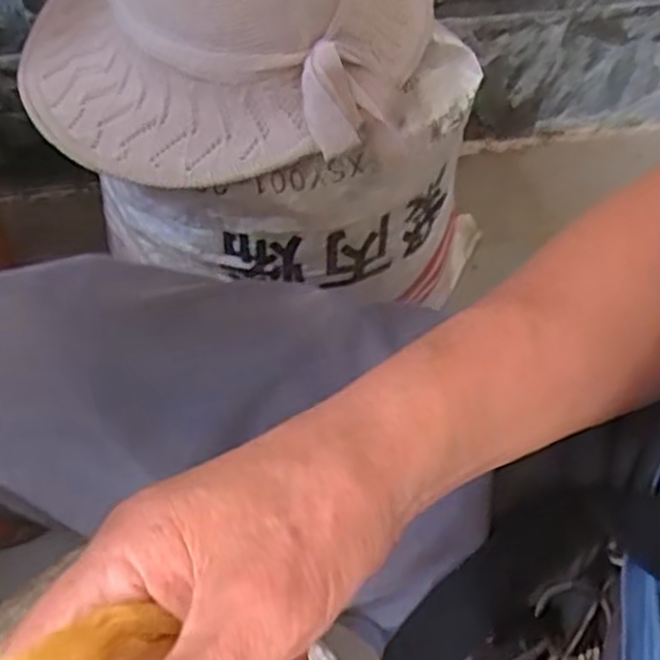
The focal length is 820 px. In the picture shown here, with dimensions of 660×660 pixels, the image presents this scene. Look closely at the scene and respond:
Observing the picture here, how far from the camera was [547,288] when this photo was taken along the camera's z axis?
30.3 cm

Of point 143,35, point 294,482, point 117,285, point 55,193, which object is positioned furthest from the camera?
point 55,193

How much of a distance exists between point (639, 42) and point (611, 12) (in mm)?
76

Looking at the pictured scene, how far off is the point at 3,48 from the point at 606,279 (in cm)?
76.1

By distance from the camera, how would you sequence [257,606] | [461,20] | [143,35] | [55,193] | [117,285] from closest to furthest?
[257,606] → [117,285] → [143,35] → [461,20] → [55,193]

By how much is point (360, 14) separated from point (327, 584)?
0.459m

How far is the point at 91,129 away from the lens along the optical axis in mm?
596

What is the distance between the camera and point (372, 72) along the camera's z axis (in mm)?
571

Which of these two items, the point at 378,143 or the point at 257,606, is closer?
the point at 257,606

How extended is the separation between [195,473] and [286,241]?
0.399 meters

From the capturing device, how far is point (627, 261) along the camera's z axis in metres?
0.315

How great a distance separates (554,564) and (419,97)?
37.8cm

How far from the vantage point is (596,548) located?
13.93 inches

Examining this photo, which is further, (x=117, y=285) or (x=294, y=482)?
(x=117, y=285)

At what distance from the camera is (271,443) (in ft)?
0.816

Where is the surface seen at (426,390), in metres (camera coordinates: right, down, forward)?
(0.031, 0.019, 0.264)

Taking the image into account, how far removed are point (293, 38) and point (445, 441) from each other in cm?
37.1

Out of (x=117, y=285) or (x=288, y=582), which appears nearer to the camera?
(x=288, y=582)

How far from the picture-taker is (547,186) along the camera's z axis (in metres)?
1.149

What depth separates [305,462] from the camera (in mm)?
240

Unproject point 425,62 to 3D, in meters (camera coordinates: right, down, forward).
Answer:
(0.073, -0.206, 0.618)

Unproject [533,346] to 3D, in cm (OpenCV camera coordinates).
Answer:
(7.1, 0.6, 28.6)

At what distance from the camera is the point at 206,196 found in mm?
595
